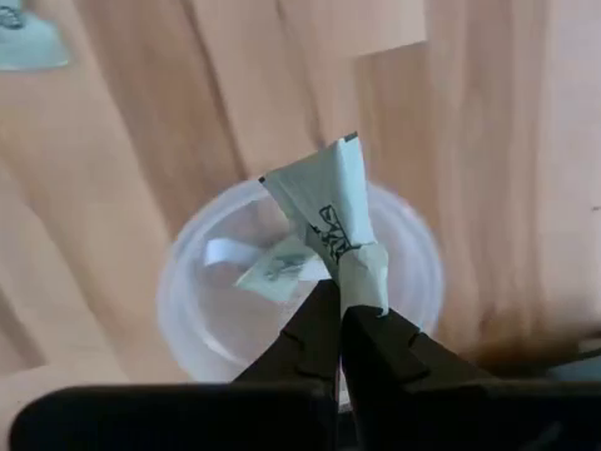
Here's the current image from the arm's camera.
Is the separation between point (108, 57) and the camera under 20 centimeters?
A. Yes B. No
A
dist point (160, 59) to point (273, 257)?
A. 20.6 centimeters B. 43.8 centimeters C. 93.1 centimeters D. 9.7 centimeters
D
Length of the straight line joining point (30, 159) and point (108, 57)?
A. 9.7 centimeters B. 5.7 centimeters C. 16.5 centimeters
B
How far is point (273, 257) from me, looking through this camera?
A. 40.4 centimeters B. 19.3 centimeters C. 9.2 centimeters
B
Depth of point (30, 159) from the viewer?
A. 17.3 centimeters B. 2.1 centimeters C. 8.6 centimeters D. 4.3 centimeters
A
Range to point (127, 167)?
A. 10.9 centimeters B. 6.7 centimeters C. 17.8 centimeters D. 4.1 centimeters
C
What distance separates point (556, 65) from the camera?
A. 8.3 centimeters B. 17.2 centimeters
B
